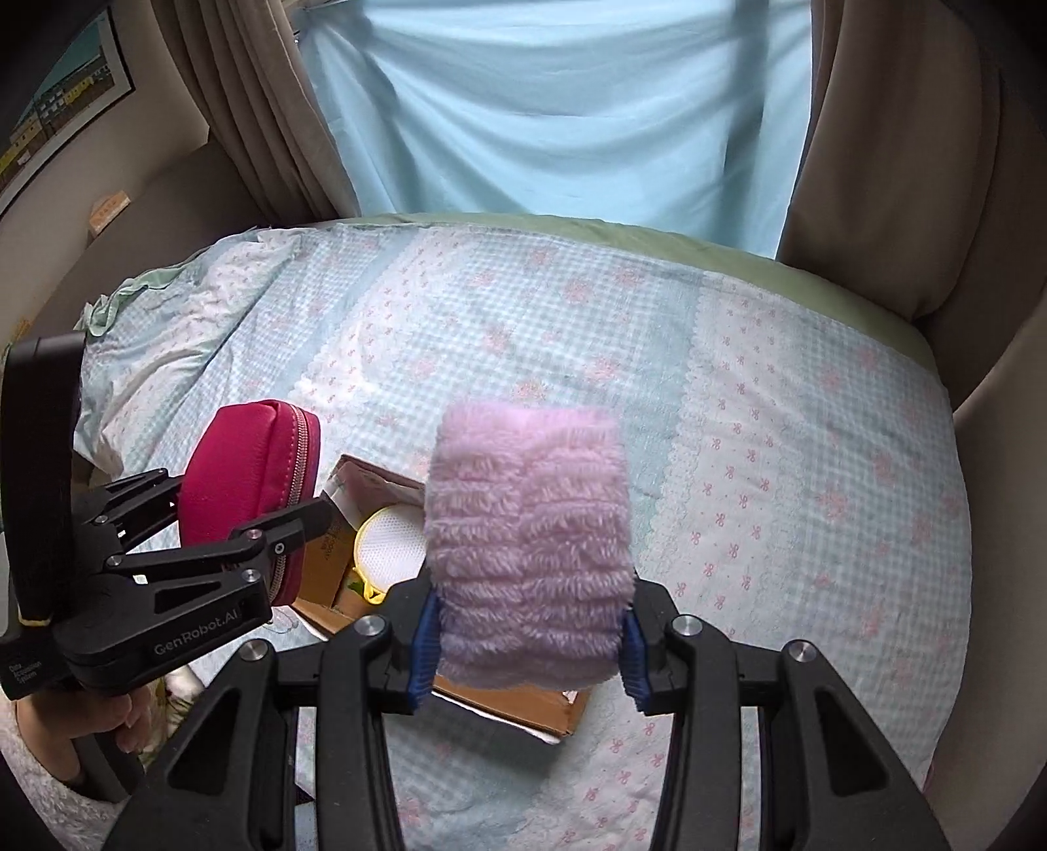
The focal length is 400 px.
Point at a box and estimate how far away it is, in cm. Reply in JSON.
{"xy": [524, 711], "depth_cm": 28.4}
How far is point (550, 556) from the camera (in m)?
0.08
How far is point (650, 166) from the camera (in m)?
0.73
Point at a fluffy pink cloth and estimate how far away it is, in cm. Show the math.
Location: (531, 550)
Opposite edges: (426, 548), (630, 543)
Span in pixels = √((630 - 426)² + (548 - 543)²) = 204 px
Real span ≈ 4.7 cm
Distance from the camera = focal length × real span / span in pixels = 400 × 4.7 / 204 = 9.2 cm
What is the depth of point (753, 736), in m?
0.29
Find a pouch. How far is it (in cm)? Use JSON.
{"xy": [252, 498], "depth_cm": 14.3}
